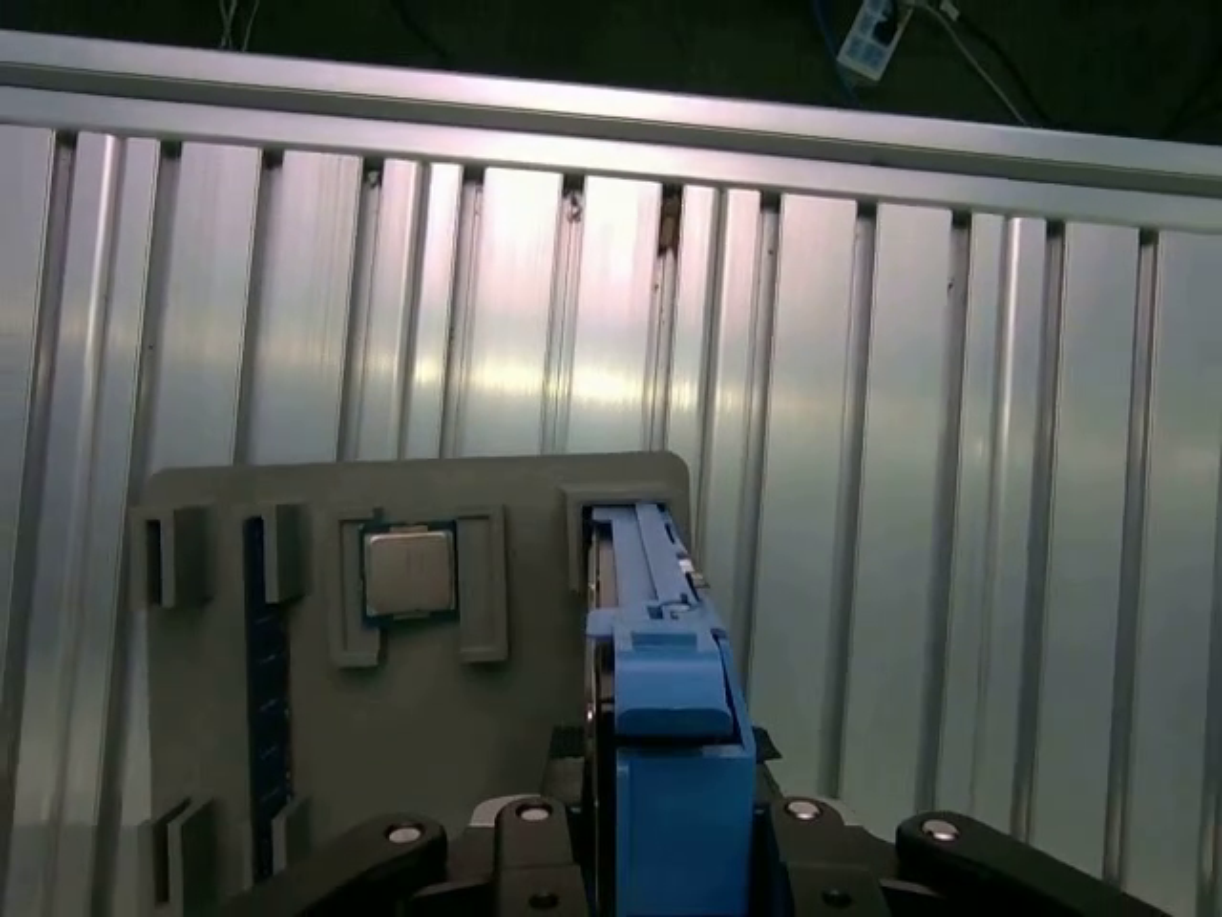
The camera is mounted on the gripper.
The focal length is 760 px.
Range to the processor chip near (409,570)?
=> 28.0 centimetres.
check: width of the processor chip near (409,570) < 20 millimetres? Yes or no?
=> No.
